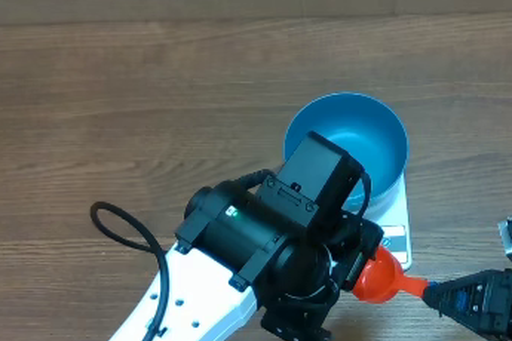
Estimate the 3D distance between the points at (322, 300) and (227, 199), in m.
0.184
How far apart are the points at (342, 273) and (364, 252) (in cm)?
3.0
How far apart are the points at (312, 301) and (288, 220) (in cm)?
16.7
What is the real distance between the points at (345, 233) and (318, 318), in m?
0.082
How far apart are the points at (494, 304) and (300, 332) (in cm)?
19.4
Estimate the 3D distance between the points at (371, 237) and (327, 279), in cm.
7.0
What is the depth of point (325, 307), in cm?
62.0
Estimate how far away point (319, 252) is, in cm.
58.3
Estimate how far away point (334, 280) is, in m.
0.616
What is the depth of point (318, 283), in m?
0.593
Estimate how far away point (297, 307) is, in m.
0.630
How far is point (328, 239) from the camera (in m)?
0.637
